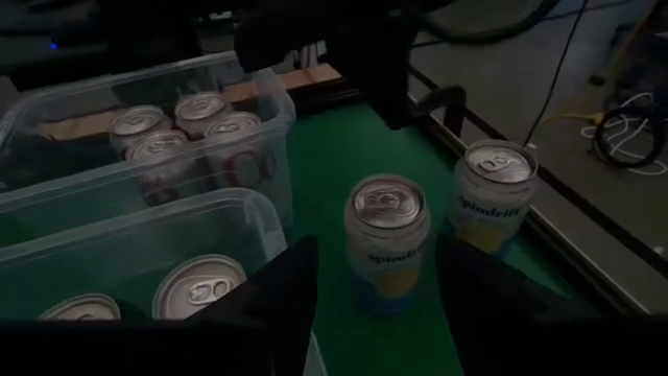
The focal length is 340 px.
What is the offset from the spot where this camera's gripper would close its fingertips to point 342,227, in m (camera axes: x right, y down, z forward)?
(-0.003, 0.025, 0.286)

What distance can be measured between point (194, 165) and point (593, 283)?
0.380 m

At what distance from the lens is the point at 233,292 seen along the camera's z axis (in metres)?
0.067

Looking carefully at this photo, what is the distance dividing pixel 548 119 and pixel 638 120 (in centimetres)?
43.1

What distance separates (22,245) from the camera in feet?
0.709

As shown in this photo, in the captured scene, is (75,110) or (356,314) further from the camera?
(75,110)

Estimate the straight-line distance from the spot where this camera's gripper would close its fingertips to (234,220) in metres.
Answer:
0.149

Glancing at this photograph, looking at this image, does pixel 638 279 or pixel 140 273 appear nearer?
pixel 140 273

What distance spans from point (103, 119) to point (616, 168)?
2080mm

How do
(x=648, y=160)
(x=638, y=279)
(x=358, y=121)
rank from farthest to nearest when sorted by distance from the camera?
(x=648, y=160)
(x=638, y=279)
(x=358, y=121)

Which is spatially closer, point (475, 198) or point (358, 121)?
point (475, 198)

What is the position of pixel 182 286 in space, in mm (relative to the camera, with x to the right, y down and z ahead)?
(-92, 58, 202)

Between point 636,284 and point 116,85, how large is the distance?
5.353 feet

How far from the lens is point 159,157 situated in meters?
0.287

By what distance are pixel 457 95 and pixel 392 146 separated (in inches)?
5.50

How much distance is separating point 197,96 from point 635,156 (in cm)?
210.6

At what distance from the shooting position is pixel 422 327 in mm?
303

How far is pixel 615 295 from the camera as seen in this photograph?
0.303 meters

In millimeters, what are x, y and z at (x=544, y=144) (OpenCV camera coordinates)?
(1132, -244, 1846)

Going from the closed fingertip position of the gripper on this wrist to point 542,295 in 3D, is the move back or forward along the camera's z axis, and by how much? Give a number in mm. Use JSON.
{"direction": "back", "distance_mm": 44}

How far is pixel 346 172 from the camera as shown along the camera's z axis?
0.464 meters

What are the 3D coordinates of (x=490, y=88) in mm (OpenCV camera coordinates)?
(1057, -696, 2340)

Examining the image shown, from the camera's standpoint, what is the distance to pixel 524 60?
2.628 meters

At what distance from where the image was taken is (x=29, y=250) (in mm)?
215

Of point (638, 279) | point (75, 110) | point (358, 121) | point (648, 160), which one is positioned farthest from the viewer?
point (648, 160)

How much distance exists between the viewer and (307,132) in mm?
543

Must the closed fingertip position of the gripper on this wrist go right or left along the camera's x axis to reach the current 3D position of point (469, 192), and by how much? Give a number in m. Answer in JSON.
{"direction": "right", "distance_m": 0.096}
